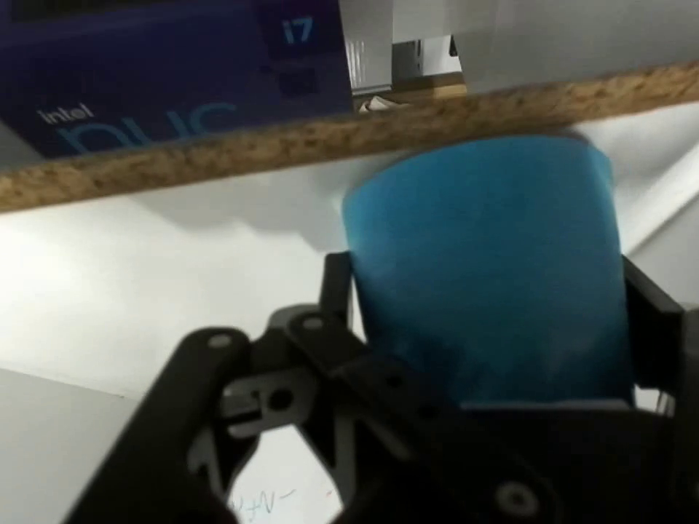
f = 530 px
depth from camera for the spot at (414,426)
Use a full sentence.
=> Relative to the camera, the spot at (414,426) sits at a depth of 8.0 centimetres.
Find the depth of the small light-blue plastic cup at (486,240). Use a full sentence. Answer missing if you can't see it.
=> Along the camera's viewing axis, the small light-blue plastic cup at (486,240) is 11.8 centimetres out.
